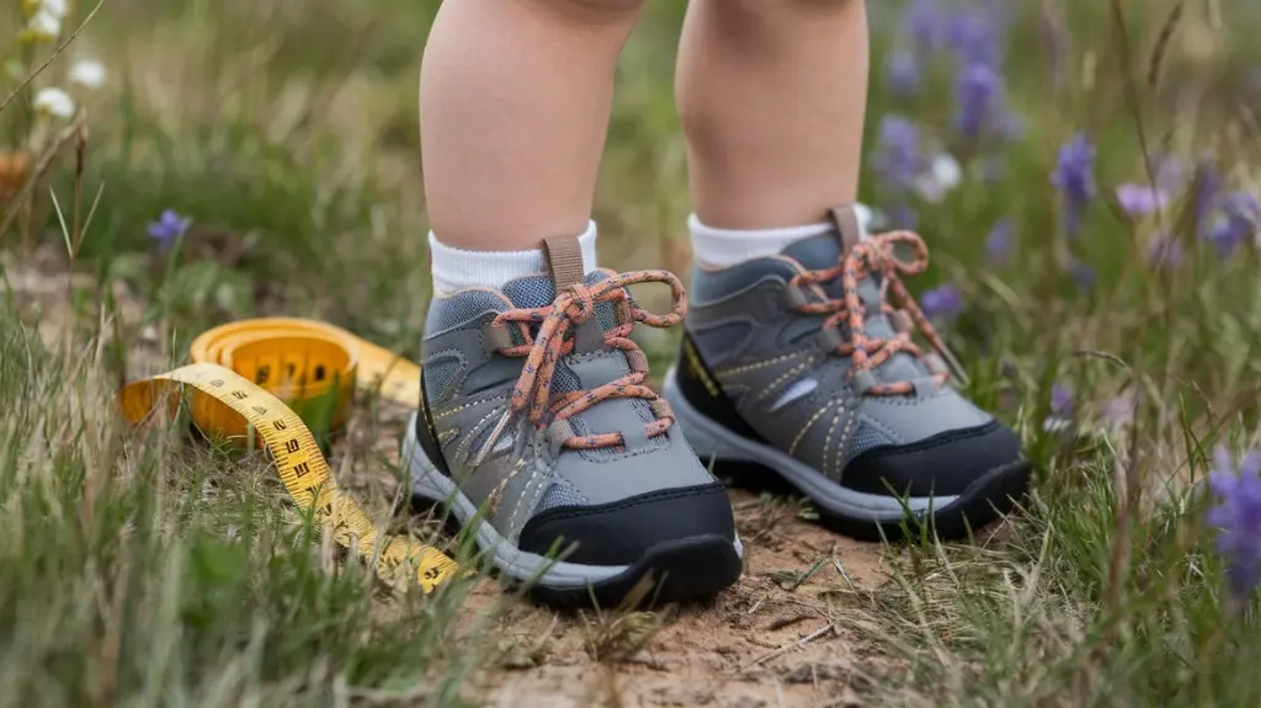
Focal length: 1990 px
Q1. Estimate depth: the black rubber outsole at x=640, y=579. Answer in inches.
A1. 25.3 inches

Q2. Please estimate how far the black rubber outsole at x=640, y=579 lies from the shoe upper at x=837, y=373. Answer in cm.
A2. 14.3 centimeters

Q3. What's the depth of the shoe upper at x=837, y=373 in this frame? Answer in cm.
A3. 74.7 centimeters

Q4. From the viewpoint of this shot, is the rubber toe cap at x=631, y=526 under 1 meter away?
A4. yes

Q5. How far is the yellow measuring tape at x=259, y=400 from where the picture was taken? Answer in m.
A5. 0.727 meters

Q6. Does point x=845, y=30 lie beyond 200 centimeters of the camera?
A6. no

